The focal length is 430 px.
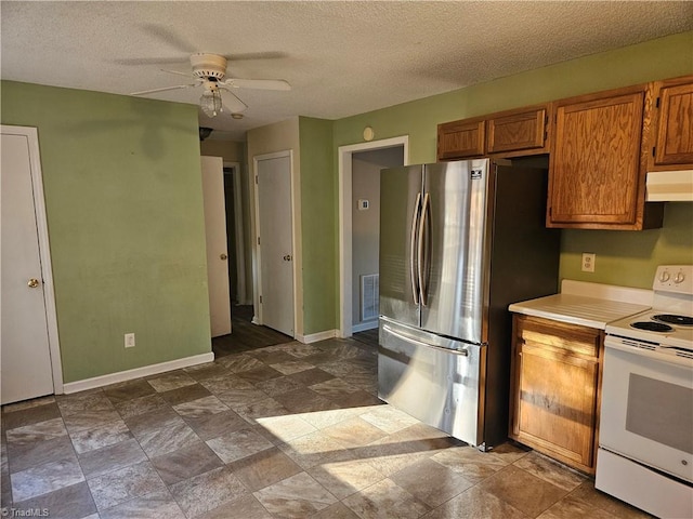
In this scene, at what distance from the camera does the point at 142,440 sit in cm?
276

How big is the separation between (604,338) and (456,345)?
2.63ft

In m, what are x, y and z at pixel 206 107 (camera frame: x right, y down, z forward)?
(-0.82, -0.89, 2.50)

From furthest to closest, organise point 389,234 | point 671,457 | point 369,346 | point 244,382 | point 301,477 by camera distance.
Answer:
point 369,346
point 244,382
point 389,234
point 301,477
point 671,457

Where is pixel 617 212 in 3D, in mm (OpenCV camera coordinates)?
(1477, -257, 2332)

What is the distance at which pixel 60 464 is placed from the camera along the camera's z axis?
2498mm

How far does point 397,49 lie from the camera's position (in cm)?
251

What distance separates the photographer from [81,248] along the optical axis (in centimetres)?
340

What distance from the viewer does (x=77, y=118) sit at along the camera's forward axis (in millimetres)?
3314

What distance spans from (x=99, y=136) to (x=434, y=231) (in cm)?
274

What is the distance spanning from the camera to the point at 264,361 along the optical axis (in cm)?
414

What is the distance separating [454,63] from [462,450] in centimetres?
246

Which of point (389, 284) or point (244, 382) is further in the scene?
point (244, 382)

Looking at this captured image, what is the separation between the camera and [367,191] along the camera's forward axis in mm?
4949

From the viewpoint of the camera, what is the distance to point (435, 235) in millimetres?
2695

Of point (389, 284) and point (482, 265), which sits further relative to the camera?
point (389, 284)

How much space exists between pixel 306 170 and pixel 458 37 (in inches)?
95.6

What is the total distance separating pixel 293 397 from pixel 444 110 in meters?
2.62

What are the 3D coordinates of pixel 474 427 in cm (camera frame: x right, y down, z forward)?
(78, 102, 260)

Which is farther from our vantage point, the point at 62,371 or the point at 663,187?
the point at 62,371

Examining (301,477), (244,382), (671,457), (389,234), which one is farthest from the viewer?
(244,382)

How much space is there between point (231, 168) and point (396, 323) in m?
4.04

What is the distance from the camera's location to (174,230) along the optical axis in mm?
3840
